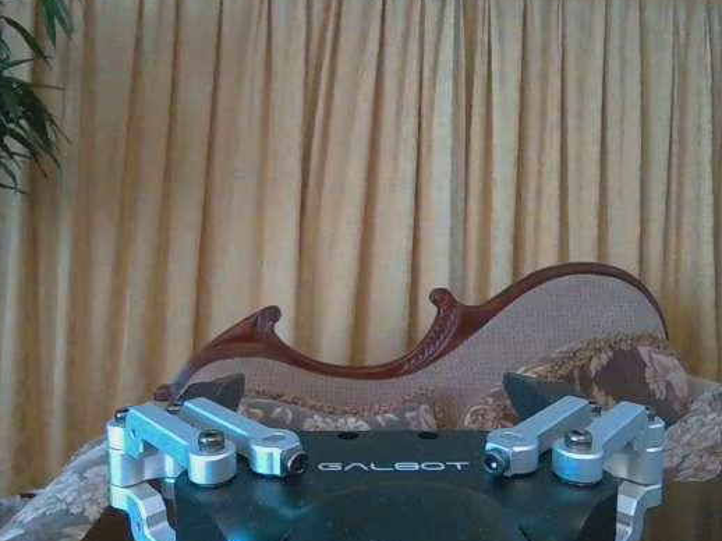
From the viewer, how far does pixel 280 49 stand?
2.249 m

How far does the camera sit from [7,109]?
149.3cm

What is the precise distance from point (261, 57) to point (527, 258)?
1.430m

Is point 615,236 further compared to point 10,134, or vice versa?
point 615,236

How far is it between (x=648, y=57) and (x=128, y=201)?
2369 mm

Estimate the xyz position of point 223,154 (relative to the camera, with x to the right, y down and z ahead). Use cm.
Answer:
(-56.4, -47.9, 223.4)

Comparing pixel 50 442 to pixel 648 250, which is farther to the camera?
pixel 648 250

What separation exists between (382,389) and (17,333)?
1.457 meters

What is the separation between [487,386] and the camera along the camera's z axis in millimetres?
1711

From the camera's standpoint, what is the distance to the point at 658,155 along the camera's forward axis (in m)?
2.499

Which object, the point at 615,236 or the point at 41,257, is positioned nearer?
the point at 41,257

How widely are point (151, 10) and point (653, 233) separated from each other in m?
2.366

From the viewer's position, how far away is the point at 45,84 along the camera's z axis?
6.938 feet

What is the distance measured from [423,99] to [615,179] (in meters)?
0.942

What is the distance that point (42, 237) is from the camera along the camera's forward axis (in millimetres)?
2134

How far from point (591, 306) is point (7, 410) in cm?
217.9

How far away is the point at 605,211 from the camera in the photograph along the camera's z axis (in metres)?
2.470

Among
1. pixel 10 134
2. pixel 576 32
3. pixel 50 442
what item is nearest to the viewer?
pixel 10 134

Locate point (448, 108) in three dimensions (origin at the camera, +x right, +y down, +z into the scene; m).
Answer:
(0.369, -0.690, 2.322)

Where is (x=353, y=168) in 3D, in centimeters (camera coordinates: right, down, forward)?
(-3.3, -43.1, 230.2)

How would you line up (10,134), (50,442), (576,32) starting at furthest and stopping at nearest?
(576,32), (50,442), (10,134)

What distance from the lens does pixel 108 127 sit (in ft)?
7.067

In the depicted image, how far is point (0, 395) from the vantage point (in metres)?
2.084
